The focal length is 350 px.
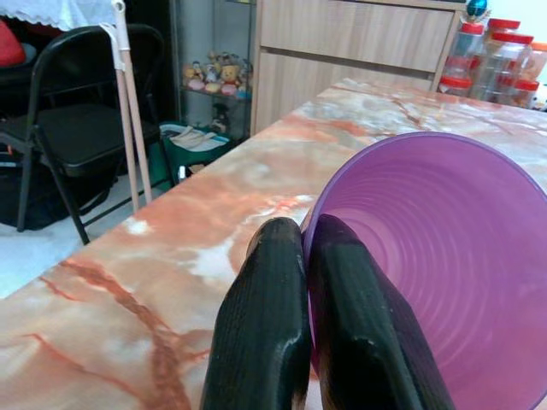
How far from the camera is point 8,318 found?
17.9 cm

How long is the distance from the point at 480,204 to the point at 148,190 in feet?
3.346

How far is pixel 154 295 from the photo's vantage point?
0.200 meters

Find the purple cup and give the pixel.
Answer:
[436,266]

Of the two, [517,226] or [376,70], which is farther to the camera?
[376,70]

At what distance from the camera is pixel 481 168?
0.346ft

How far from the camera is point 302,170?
357 mm

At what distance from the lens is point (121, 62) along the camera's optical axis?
0.839 m

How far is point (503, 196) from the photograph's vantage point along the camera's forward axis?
0.107m

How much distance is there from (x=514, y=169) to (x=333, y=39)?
109.3 centimetres

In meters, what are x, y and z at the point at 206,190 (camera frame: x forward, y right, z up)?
(0.306, -0.061, 0.012)

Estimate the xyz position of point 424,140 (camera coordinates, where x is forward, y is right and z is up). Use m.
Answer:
(0.098, 0.042, 0.018)

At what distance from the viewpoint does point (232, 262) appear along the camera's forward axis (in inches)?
9.01

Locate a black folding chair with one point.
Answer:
[78, 128]

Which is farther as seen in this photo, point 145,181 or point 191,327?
point 145,181

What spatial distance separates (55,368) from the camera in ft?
0.520

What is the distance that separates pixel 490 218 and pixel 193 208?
214mm

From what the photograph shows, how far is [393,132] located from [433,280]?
1.286 ft

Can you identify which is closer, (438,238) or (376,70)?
(438,238)
